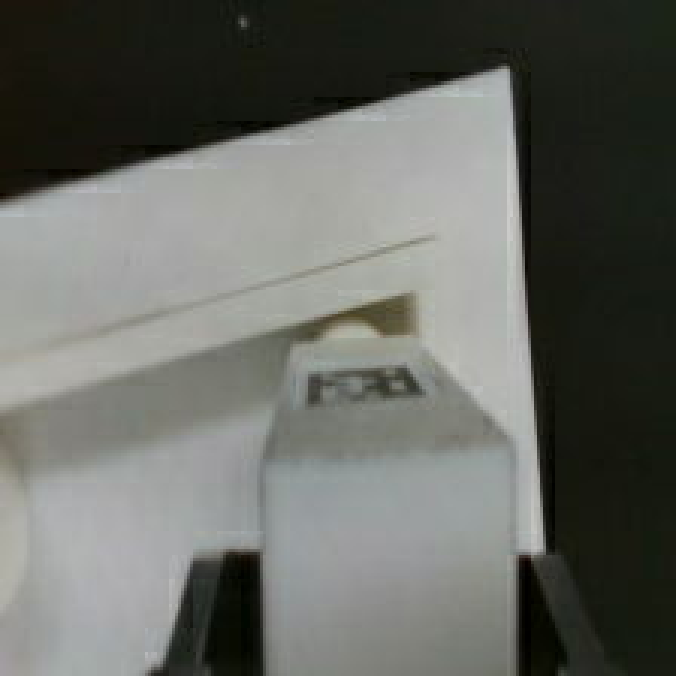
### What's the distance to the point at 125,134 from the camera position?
Roughly 5.6 in.

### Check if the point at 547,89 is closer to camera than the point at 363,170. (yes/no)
No.

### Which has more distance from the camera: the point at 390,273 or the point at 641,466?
The point at 641,466.

